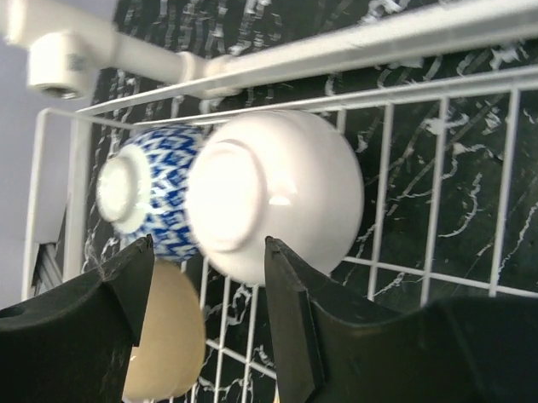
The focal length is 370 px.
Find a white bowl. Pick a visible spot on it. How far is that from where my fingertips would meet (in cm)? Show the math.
Where the fingertips would meet: pixel (206, 246), depth ~ 14.9 cm
White bowl: pixel (274, 181), depth ~ 18.0 cm
Ahead = object depth - fingertip depth = 18.0 - 14.9 = 3.1 cm
Right of the fingertips ~ 3.1 cm
Down from the fingertips ~ -2.8 cm
Distance = sqrt(ahead**2 + right**2 + down**2) = sqrt(3.1**2 + 3.1**2 + (-2.8)**2) = 5.2 cm
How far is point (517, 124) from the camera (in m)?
0.187
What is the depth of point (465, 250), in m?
0.201
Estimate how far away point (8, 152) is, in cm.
54.4
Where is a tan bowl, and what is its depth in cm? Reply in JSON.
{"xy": [168, 356], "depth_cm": 26.3}
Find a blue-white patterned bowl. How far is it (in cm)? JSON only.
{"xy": [143, 175], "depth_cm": 26.5}
